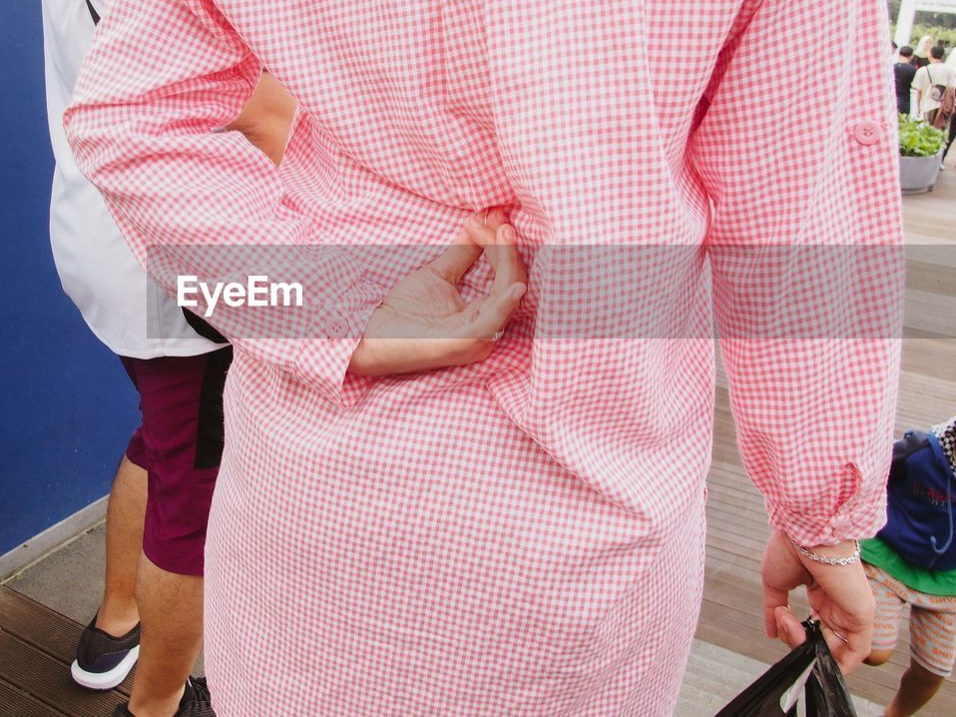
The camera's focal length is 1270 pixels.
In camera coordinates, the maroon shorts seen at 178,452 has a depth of 57 inches.
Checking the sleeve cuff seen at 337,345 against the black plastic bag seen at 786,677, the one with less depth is the sleeve cuff.
